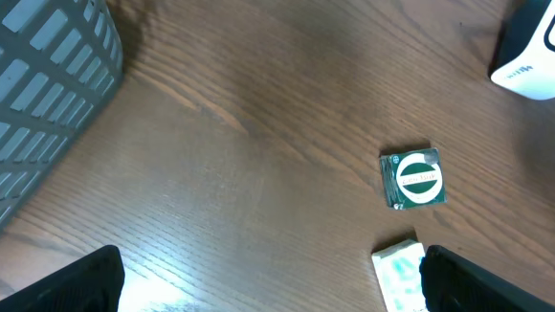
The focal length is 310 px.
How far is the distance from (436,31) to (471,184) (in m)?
0.20

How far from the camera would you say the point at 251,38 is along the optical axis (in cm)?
36.2

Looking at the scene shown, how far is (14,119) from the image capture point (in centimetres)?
18.3

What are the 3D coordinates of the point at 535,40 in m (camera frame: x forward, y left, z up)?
(0.352, -0.289, 0.129)

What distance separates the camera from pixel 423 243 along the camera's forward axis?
0.37 meters

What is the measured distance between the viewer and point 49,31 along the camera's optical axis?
0.548ft

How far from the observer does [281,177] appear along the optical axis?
0.35 meters

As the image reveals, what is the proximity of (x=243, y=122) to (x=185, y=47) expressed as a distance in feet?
0.35

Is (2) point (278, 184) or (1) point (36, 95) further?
(2) point (278, 184)

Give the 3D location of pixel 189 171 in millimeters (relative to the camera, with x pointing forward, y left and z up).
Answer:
(334, 95, -17)

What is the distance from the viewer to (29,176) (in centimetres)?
25.6

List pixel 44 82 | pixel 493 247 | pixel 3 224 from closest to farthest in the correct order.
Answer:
pixel 44 82
pixel 3 224
pixel 493 247

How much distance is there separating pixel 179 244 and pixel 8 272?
16.4cm

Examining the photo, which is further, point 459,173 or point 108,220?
point 459,173

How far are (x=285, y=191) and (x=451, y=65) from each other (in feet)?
0.89

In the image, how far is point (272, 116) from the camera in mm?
357

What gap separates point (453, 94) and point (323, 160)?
0.20 m

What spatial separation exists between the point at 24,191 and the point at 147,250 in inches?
4.88

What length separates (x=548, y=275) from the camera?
0.40 m

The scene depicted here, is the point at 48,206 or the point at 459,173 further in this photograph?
the point at 459,173

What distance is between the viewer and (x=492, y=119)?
1.335 feet

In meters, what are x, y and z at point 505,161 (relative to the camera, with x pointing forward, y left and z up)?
(0.404, -0.293, -0.007)

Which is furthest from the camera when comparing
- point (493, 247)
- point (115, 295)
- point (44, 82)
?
point (493, 247)
